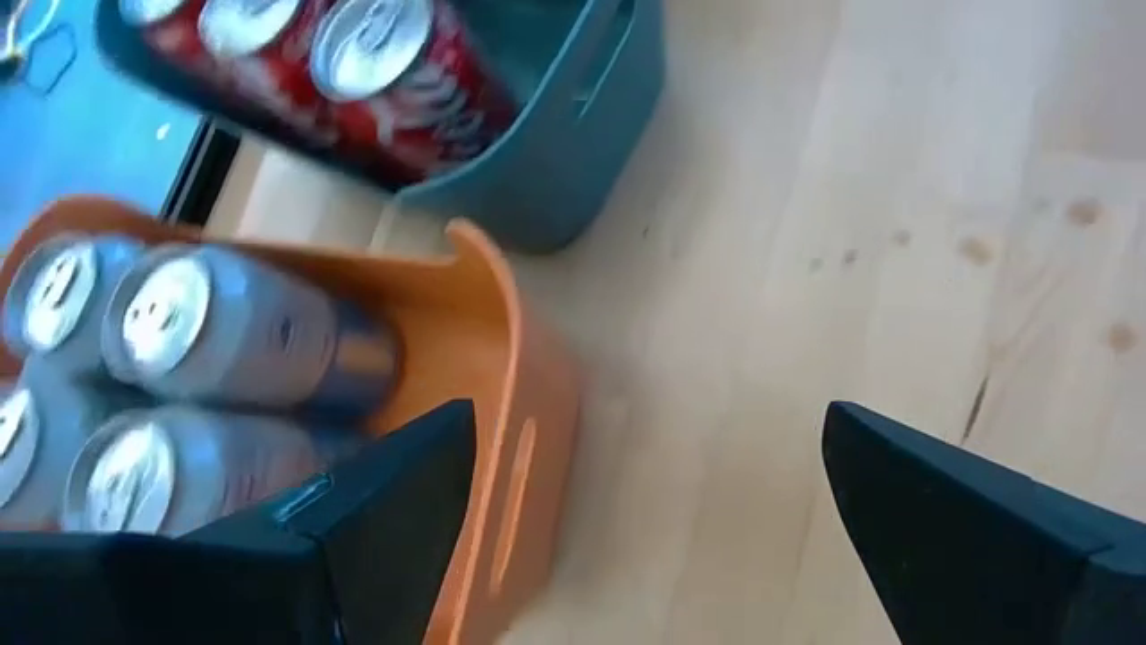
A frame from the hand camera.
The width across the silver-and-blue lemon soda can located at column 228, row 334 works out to 2.4 inches.
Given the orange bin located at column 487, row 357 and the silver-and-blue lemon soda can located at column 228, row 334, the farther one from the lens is the orange bin.
